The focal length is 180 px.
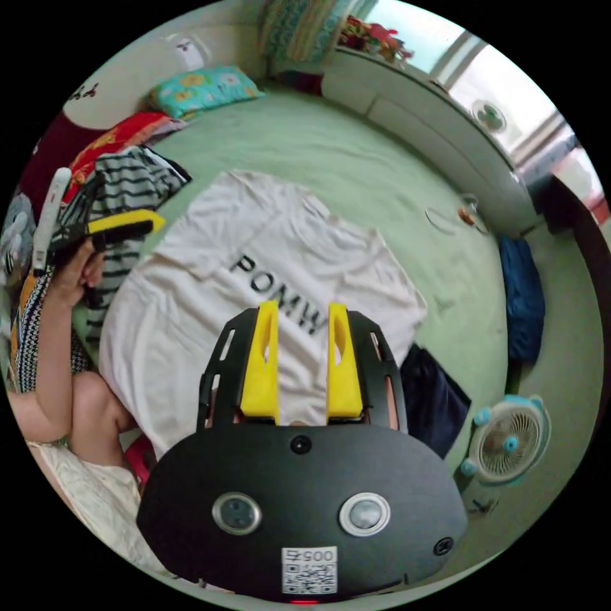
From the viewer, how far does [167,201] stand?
26.2cm

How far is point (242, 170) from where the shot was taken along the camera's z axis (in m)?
0.315

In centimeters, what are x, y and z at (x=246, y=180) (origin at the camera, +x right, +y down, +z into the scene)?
(-13.1, -27.6, 30.7)

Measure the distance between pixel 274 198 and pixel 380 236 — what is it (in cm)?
24.6

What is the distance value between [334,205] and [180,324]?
1.248ft

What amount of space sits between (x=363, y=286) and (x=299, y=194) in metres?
0.237

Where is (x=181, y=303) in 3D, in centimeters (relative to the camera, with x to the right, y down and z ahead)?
(-20.5, -1.0, 24.3)

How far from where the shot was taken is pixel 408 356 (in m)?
0.289

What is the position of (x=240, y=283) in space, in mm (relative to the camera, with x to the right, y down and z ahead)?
(-108, -43, 271)

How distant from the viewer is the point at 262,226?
0.973 feet

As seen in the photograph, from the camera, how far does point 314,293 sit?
29.0 centimetres

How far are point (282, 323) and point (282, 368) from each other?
68 millimetres

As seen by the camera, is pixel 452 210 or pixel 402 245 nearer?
pixel 402 245

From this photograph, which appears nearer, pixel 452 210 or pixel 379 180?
pixel 379 180

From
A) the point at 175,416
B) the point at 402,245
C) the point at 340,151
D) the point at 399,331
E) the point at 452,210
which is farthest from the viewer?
the point at 452,210

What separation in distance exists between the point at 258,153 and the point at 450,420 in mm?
751

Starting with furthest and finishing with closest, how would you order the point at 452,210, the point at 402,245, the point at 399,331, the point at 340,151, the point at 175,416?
the point at 452,210
the point at 340,151
the point at 402,245
the point at 399,331
the point at 175,416

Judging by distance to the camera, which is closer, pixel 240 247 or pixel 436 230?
pixel 240 247

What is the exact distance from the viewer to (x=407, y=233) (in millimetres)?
398

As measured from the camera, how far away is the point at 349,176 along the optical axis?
405mm

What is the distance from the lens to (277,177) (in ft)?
1.090

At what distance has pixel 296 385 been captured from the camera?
0.252 m

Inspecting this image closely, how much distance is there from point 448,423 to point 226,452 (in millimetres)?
395
